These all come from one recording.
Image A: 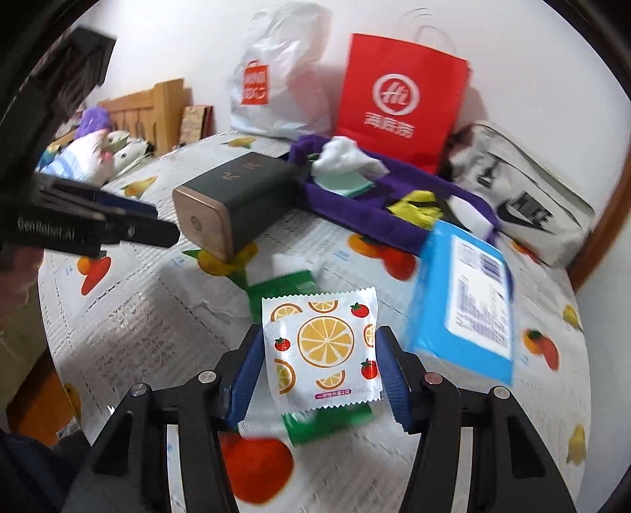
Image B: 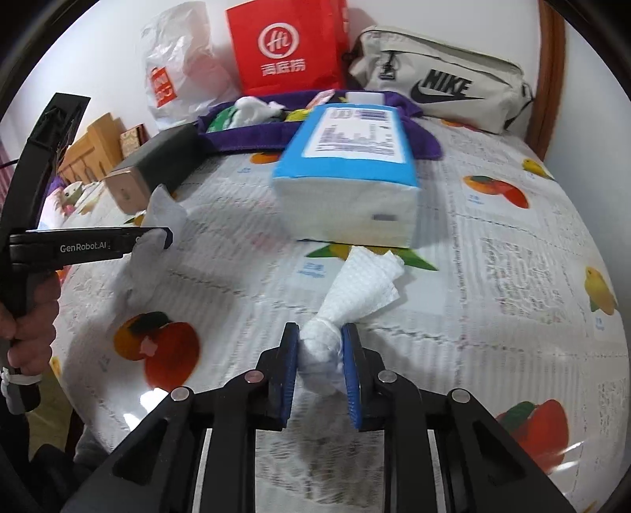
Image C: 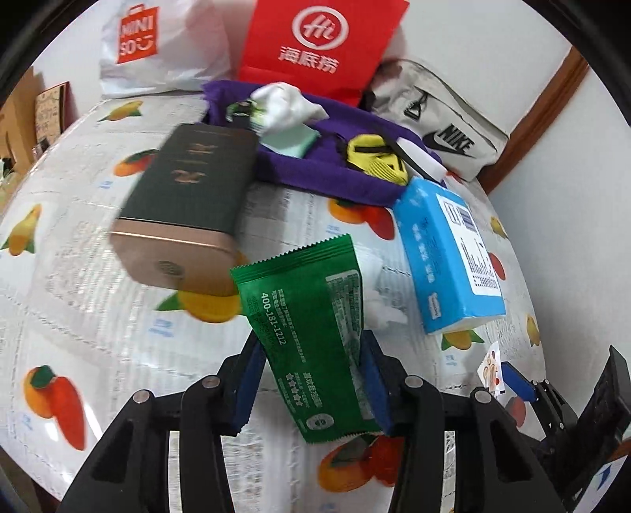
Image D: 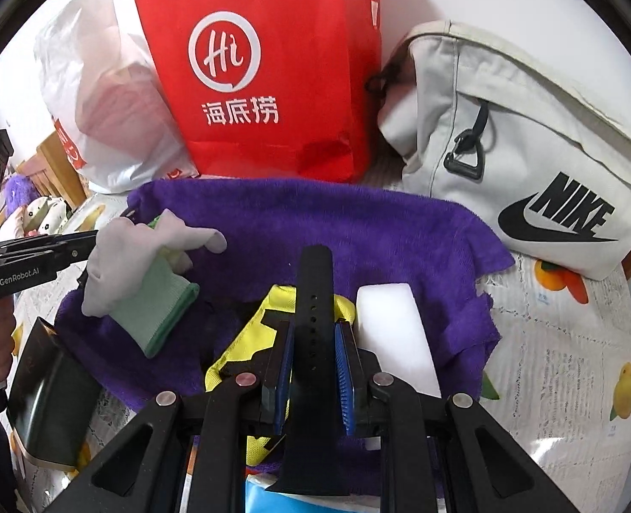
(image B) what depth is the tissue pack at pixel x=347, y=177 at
~12.7 cm
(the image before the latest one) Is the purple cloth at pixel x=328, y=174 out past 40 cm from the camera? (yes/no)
no
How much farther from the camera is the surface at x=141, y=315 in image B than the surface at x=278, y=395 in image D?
7.4 cm
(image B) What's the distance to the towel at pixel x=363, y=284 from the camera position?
~12.9 cm
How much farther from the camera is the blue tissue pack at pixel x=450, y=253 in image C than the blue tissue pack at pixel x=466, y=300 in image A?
3.1 cm
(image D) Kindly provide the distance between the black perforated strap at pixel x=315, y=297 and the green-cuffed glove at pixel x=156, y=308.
~12.7 cm
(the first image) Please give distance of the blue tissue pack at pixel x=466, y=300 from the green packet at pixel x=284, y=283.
~14.1 cm
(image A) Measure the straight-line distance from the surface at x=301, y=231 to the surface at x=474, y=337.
~20.6 cm
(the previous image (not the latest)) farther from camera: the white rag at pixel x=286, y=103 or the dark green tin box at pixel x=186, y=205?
the white rag
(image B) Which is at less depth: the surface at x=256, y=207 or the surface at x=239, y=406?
the surface at x=239, y=406
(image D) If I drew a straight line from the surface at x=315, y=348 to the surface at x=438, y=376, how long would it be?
~7.9 cm
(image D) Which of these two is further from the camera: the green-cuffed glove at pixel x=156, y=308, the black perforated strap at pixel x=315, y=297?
the green-cuffed glove
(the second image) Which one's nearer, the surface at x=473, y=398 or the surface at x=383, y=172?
the surface at x=473, y=398
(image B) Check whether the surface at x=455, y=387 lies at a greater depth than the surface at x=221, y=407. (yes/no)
yes
